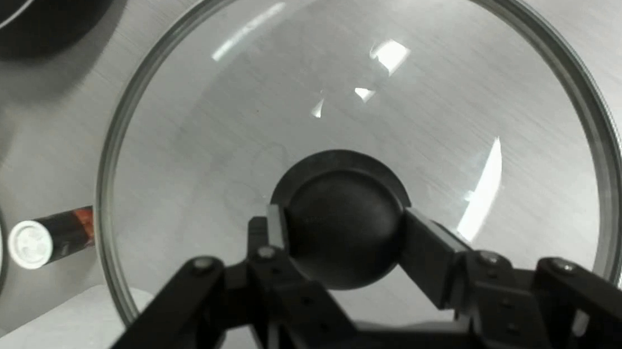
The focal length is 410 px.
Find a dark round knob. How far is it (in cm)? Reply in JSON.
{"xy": [339, 192], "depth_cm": 15.8}
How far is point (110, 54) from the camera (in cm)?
41.1
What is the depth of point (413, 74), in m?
0.355
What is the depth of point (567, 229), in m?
0.338
